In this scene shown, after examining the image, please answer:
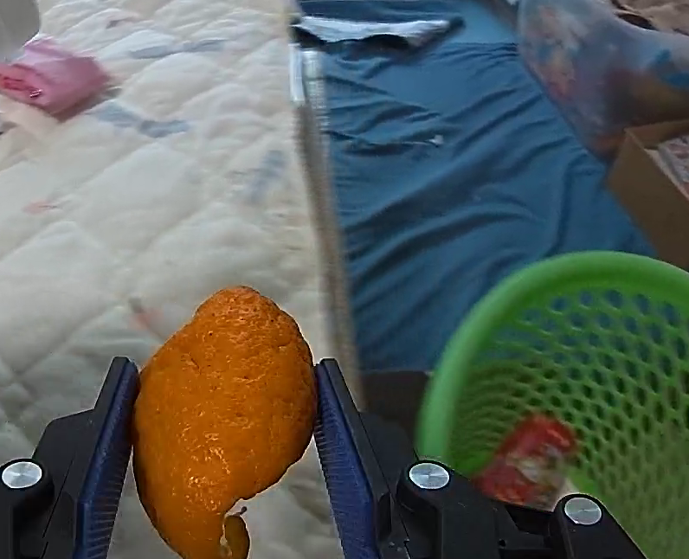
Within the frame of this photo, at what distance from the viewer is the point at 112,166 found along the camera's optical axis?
0.298 meters

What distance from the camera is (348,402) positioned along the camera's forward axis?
0.104m

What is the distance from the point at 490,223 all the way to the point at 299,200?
498mm

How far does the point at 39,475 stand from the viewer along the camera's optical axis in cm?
6.9

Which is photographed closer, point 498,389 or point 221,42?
point 498,389

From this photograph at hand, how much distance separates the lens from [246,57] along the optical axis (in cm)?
38.5

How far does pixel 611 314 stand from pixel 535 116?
659 mm

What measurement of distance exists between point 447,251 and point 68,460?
645mm

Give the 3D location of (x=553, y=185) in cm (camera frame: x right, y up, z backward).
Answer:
(32.7, 13.5, -77.1)

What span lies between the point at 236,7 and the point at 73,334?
355mm

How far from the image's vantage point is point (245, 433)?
94 mm

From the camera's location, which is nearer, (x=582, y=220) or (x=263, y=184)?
(x=263, y=184)

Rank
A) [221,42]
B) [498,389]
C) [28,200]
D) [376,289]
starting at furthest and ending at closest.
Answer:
[376,289] → [221,42] → [498,389] → [28,200]

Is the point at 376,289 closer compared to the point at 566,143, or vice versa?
the point at 376,289

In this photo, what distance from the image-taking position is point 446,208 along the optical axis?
74.0cm

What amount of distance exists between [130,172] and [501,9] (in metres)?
1.175

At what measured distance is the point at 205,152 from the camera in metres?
0.306

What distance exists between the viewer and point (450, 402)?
0.249 meters

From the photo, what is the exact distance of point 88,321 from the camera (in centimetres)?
22.7

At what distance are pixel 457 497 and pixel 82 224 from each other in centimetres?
25.5

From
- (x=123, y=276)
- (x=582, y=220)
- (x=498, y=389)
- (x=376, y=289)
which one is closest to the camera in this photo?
(x=123, y=276)

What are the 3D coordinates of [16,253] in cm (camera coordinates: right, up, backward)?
(-17.6, 1.2, -25.0)

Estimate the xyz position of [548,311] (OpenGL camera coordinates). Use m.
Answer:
(0.128, -0.021, -0.317)
